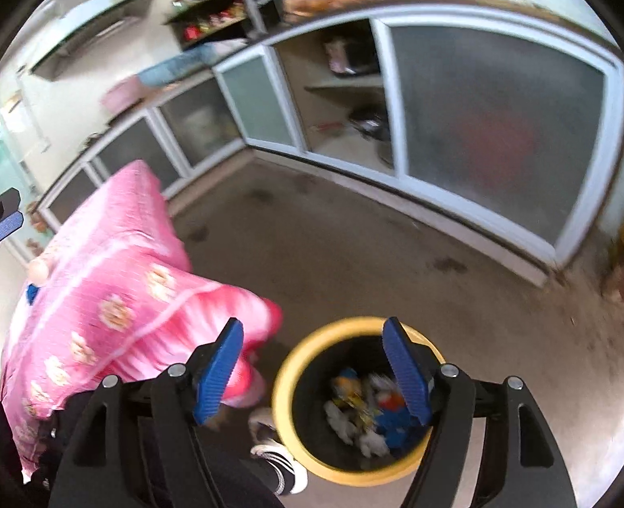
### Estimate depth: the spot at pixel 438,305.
63.4 cm

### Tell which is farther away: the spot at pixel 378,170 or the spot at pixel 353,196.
the spot at pixel 353,196

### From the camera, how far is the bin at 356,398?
43.6 cm

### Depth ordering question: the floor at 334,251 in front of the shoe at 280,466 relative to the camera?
no

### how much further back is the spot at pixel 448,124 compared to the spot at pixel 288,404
16.7 cm

